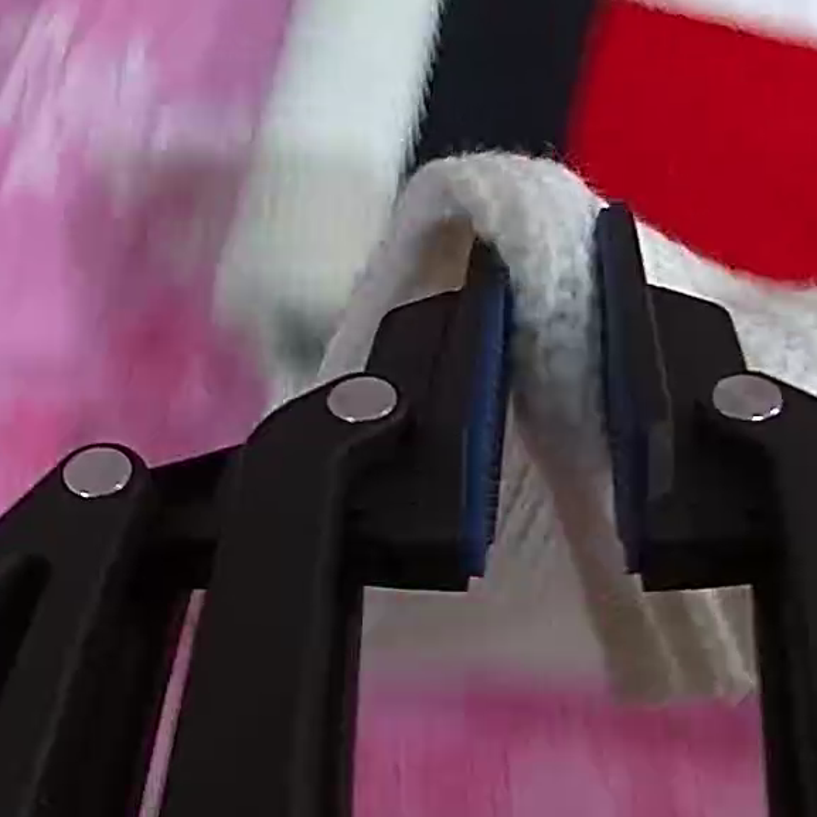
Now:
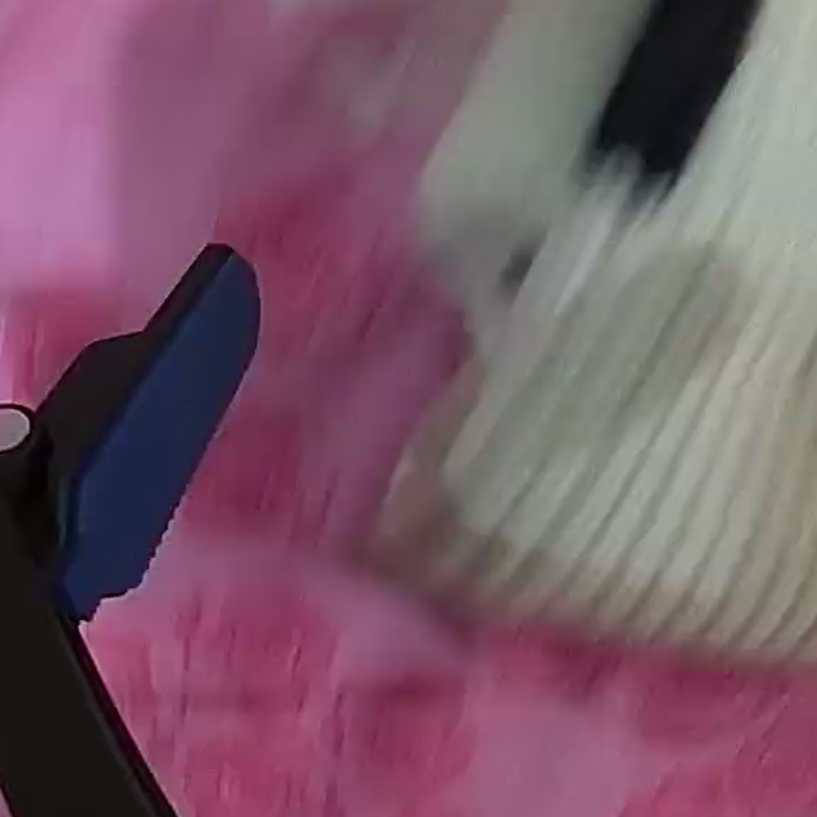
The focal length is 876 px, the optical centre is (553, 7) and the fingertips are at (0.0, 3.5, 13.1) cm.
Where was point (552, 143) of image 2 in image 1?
[306, 254]
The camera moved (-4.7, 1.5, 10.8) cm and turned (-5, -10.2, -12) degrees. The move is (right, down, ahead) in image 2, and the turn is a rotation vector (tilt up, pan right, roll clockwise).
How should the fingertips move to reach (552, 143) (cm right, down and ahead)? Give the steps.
Same point in image 1: (306, 254)
Lens distortion: too large to triangulate
Depth by eye ≈ 18.2 cm
Right of the camera = (x − centre x) × depth / focal length = (552 − 553) × 18.2 / 876 = 0.0 cm
Down from the camera = (y − centre y) × depth / focal length = (143 − 7) × 18.2 / 876 = 2.8 cm
Offset = (right, down, depth) − fingertips = (0.0, 2.8, 18.2) − (0.0, 3.5, 13.1) = (0.0, -0.7, 5.1) cm
If I closed now, would that point be between the fingertips? no
